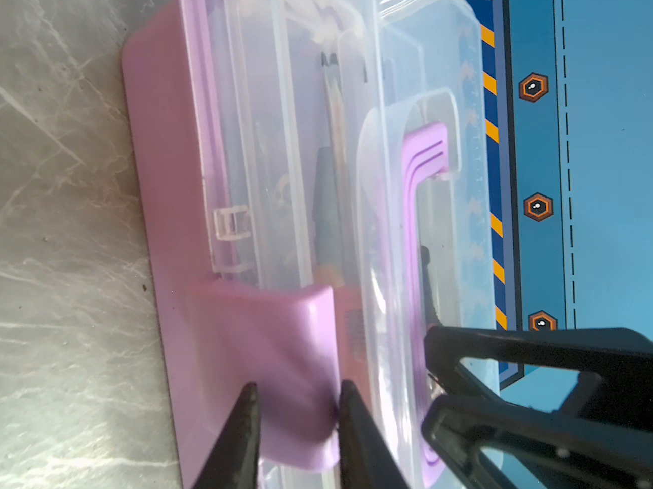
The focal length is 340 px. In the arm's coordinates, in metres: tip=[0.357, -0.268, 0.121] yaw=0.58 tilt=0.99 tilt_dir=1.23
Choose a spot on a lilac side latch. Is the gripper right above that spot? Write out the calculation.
Lilac side latch: pixel (273, 330)
Spot straight below the gripper: (297, 403)
Gap right in the picture ≈ -0.005 m
Gap up in the picture ≈ 0.020 m
Picture right, in the arm's axes = (cos(yaw), sin(yaw)) = (cos(0.58), sin(0.58)) = (0.836, 0.548)
Picture up, in the arm's axes = (-sin(yaw), cos(yaw)) = (-0.548, 0.836)
Move = gap right × picture right + gap up × picture up = -0.005 × (0.836, 0.548) + 0.020 × (-0.548, 0.836) = (-0.015, 0.014) m
Goal = tip + move = (0.357, -0.268) + (-0.015, 0.014) = (0.342, -0.254) m
Length of the move = √((-0.015)² + 0.014²) = 0.021 m
Lined up (within 0.02 m)? 0.021 ≥ 0.02, so no
